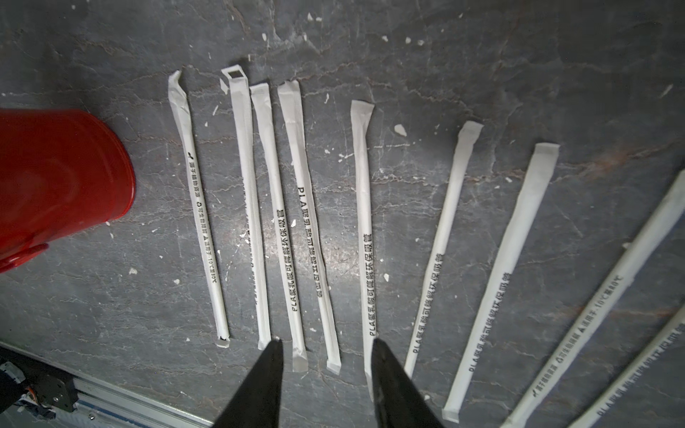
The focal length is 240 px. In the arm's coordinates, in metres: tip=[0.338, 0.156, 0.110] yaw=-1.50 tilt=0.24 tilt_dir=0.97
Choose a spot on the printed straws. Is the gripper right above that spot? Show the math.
Printed straws: pixel (365, 222)
Going straight down, the gripper lands at: (355, 241)
Error right in the image ~ 0.007 m
Error up in the image ~ 0.018 m
Image right, in the arm's axes = (cos(yaw), sin(yaw)) = (cos(-1.50), sin(-1.50)) = (0.071, -0.997)
Image up, in the arm's axes = (-sin(yaw), cos(yaw)) = (0.997, 0.071)
Move = error right * image right + error up * image up = 0.007 * (0.071, -0.997) + 0.018 * (0.997, 0.071) = (0.018, -0.006) m
New position = tip + move = (0.338, 0.156) + (0.018, -0.006) = (0.356, 0.150) m
Distance to move = sqrt(0.018**2 + (-0.006)**2) = 0.019 m
Lined up (within 0.02 m)? 0.019 < 0.02, so yes
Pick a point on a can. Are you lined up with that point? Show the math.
Can: pixel (55, 177)
Going straight down, the gripper lands at: (355, 241)
Error right in the image ~ -0.197 m
Error up in the image ~ 0.049 m
Image right, in the arm's axes = (cos(yaw), sin(yaw)) = (cos(-1.50), sin(-1.50)) = (0.071, -0.997)
Image up, in the arm's axes = (-sin(yaw), cos(yaw)) = (0.997, 0.071)
Move = error right * image right + error up * image up = -0.197 * (0.071, -0.997) + 0.049 * (0.997, 0.071) = (0.035, 0.200) m
New position = tip + move = (0.338, 0.156) + (0.035, 0.200) = (0.373, 0.356) m
Distance to move = sqrt(0.035**2 + 0.200**2) = 0.203 m
Lined up (within 0.02 m)? 0.203 >= 0.02, so no
